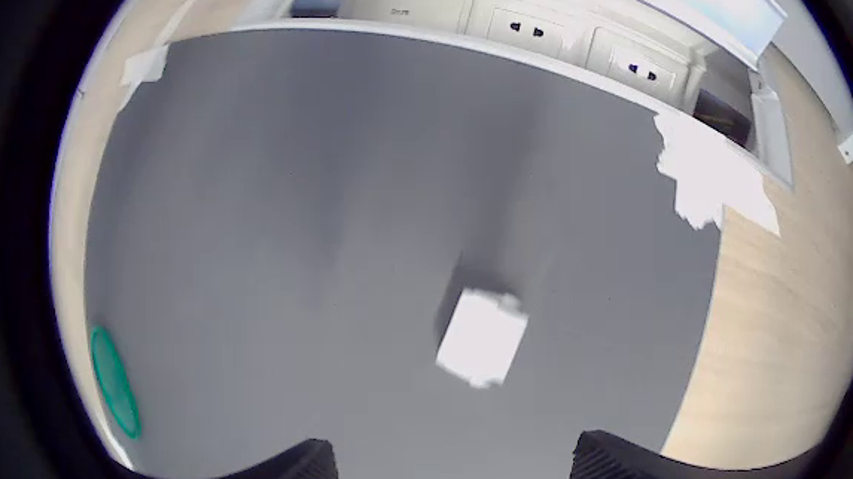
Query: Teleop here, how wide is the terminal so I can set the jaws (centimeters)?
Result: 2.5 centimetres
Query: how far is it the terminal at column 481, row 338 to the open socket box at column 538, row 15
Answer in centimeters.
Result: 22.2 centimetres
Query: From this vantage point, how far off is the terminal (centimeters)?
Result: 13.7 centimetres
